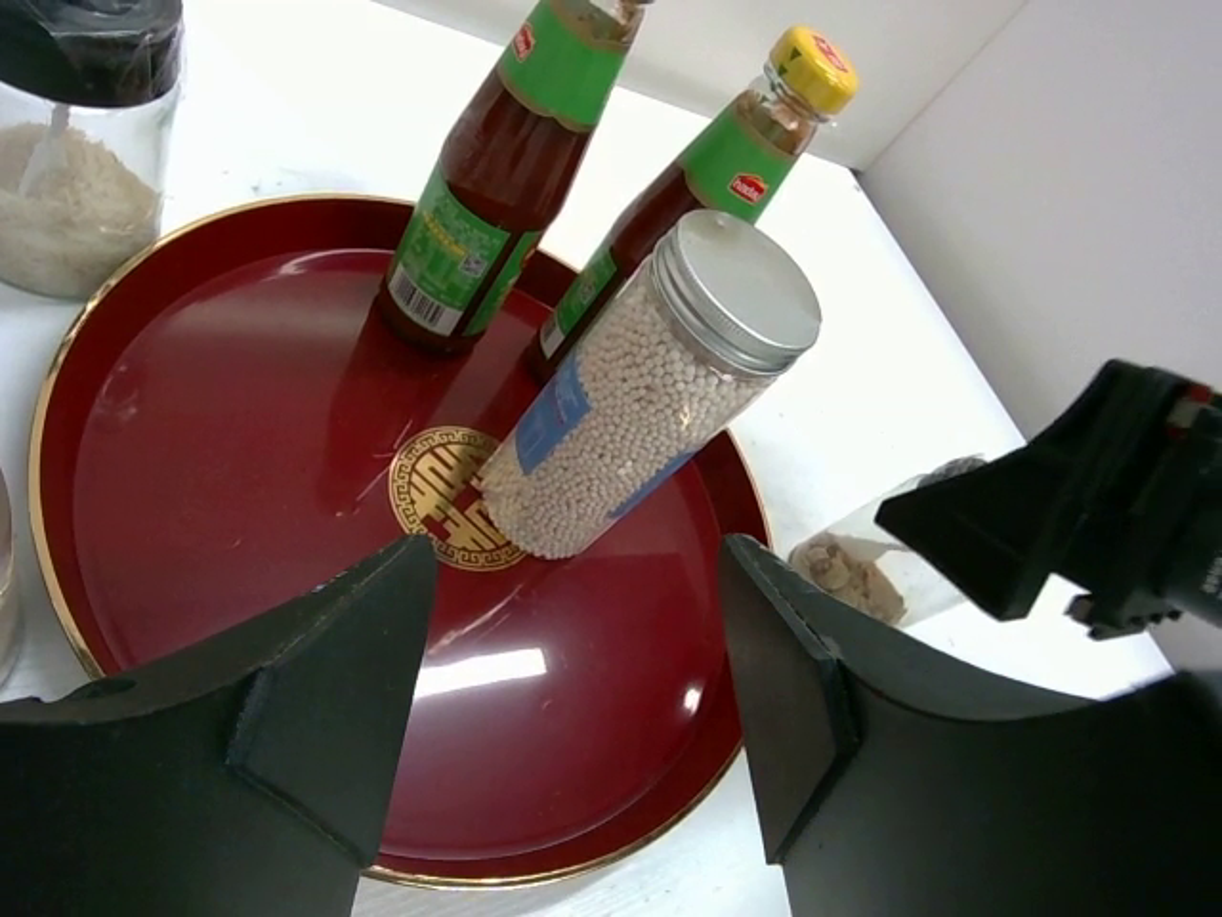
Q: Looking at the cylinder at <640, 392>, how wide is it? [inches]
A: 2.2
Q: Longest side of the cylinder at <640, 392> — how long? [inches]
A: 6.1
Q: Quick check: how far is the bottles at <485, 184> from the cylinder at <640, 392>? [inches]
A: 4.2
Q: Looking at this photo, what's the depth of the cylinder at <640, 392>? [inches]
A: 9.4
